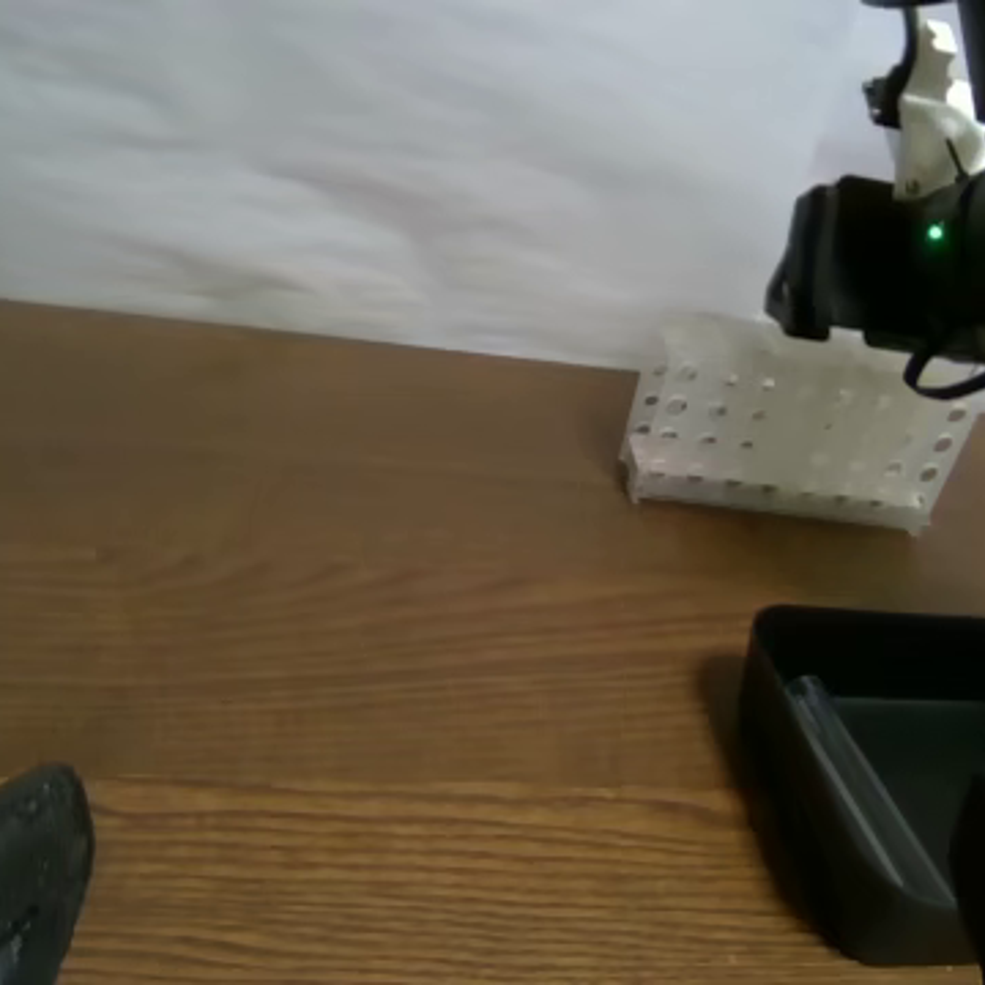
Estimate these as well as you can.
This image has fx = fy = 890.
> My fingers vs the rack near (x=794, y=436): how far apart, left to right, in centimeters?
To be in line with the rack near (x=794, y=436), the fingertips should slide 14.1 cm right.
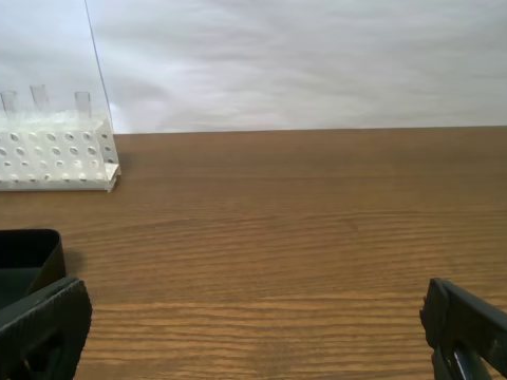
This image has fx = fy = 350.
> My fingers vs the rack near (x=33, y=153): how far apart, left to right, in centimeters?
To be in line with the rack near (x=33, y=153), the fingertips should slide 30.0 cm left.
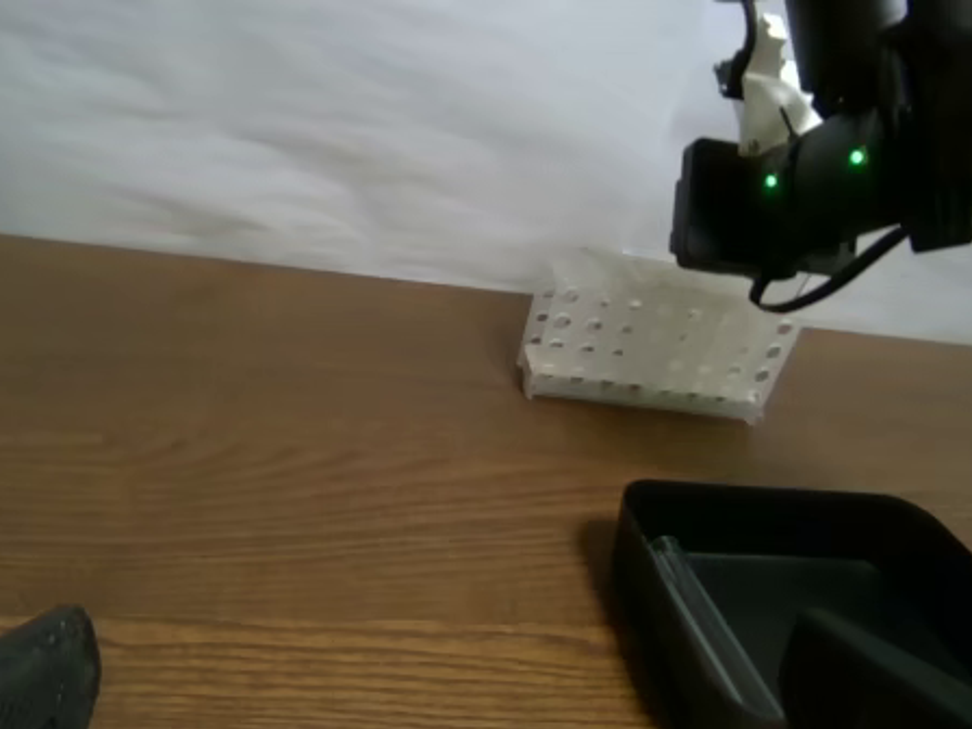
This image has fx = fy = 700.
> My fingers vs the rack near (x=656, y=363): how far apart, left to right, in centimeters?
To be in line with the rack near (x=656, y=363), the fingertips should slide 14.4 cm right.
